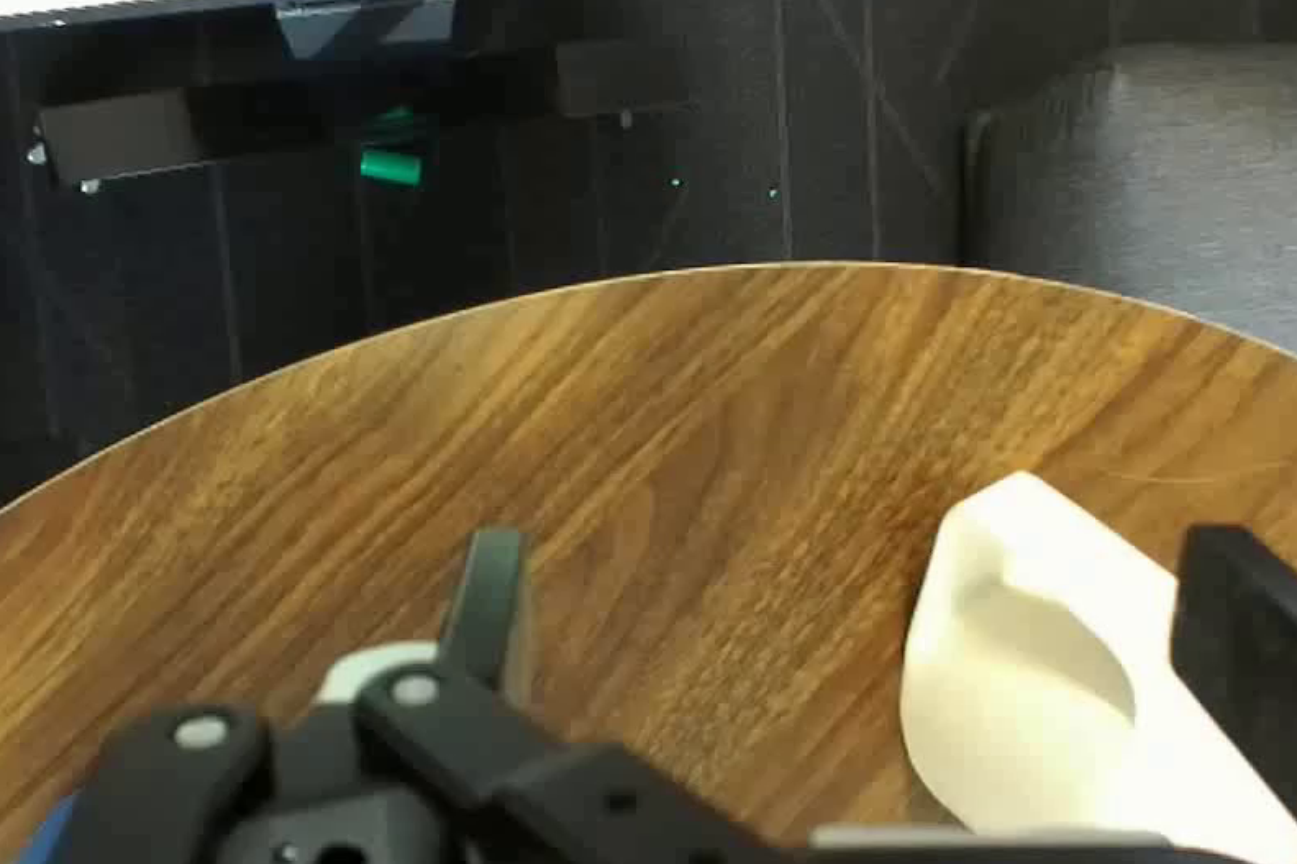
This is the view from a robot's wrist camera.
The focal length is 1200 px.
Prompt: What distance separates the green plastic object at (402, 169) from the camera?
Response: That's 134 centimeters.

